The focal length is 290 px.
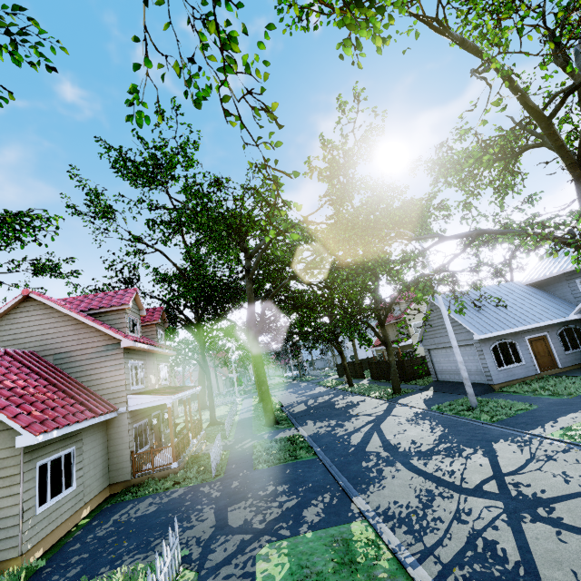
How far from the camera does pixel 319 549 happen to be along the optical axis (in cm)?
638

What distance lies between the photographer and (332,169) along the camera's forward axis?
1554cm

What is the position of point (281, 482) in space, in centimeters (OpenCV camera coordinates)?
(-31, 683, 1033)

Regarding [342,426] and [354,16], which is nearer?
[354,16]

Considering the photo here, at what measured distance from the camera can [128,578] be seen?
5.97 metres

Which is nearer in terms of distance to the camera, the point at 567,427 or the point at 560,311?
the point at 567,427

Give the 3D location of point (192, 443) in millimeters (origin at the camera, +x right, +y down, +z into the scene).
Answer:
(-5870, 9116, 17312)

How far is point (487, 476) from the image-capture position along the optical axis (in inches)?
320

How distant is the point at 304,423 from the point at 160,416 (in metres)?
9.14

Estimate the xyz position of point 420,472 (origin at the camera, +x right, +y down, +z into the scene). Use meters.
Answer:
(4.10, 5.73, 9.15)

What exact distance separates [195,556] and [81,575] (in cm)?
276

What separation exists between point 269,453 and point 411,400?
10730 mm

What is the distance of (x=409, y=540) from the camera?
20.4 feet

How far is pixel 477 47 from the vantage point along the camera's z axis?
6.98 metres

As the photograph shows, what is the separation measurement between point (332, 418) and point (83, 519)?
13.5m

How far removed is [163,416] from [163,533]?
11044mm

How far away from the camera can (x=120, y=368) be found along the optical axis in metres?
13.7

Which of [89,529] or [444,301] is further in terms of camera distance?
[444,301]

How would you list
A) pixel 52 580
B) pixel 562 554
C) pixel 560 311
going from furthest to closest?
pixel 560 311
pixel 52 580
pixel 562 554

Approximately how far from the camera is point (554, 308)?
19312 mm

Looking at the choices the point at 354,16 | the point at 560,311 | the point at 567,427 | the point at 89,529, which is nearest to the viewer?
the point at 354,16

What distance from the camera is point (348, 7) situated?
454 cm

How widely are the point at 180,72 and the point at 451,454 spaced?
12892 mm
